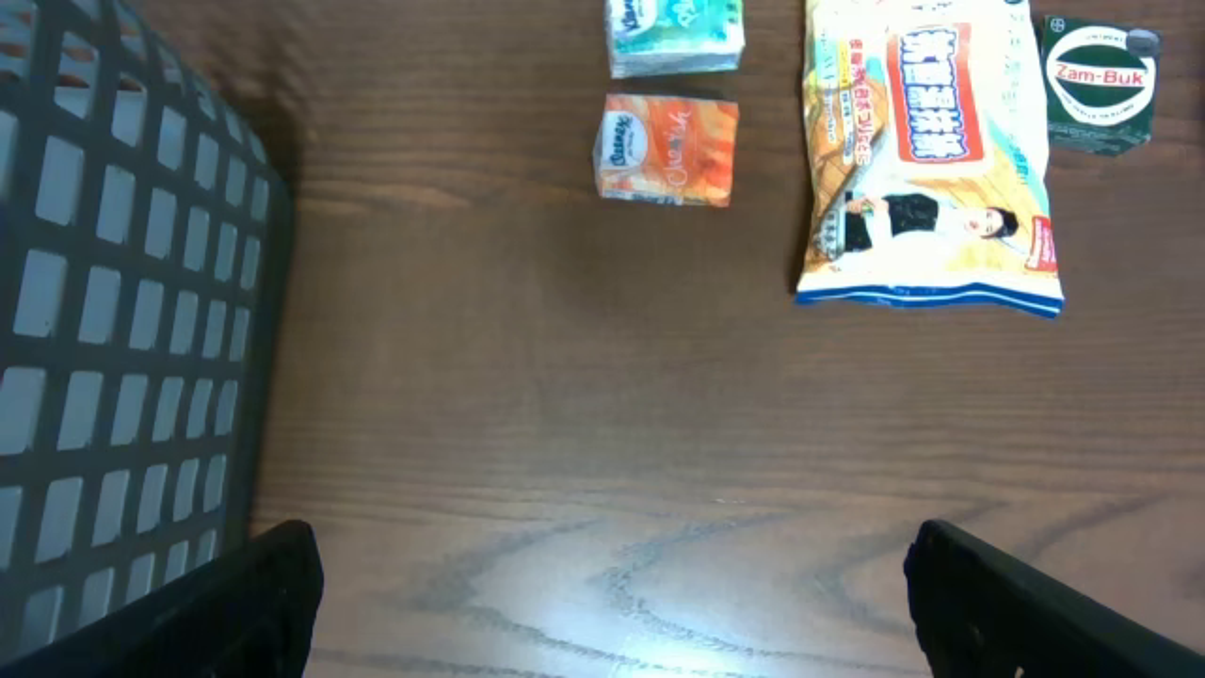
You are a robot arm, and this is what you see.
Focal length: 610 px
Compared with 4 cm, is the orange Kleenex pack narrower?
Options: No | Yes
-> No
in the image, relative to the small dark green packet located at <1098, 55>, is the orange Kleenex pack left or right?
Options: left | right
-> left
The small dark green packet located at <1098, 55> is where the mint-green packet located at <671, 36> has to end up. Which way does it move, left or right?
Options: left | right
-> right
